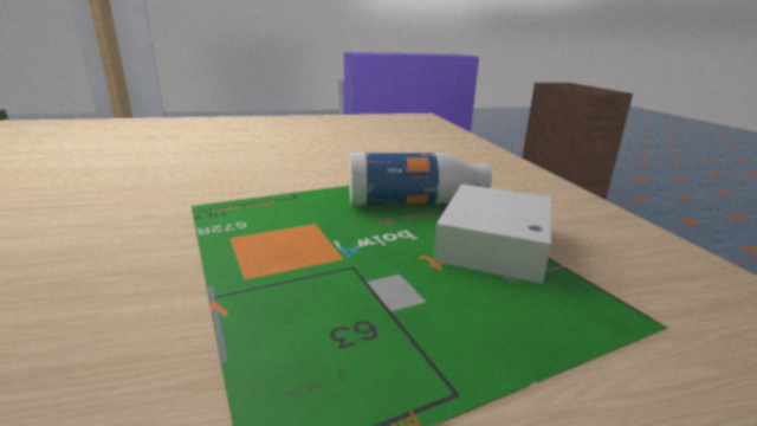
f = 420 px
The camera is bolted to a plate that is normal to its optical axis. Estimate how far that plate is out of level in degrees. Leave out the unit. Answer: 67
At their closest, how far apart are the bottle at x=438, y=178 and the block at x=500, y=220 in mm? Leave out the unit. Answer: 11
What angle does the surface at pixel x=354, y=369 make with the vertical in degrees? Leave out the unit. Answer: 90
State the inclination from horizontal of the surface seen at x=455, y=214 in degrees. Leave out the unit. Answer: 0
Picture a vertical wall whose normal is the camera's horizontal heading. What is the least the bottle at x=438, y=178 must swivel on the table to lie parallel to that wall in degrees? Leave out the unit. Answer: 6
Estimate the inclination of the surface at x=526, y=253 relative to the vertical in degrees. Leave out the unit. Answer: 0
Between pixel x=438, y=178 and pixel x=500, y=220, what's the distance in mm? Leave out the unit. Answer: 104
